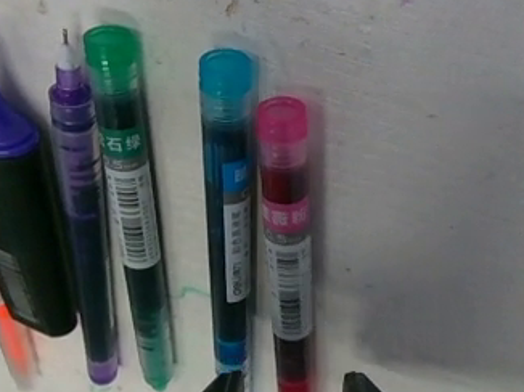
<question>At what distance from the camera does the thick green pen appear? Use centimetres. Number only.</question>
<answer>12.0</answer>
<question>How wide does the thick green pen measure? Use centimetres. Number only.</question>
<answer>1.1</answer>
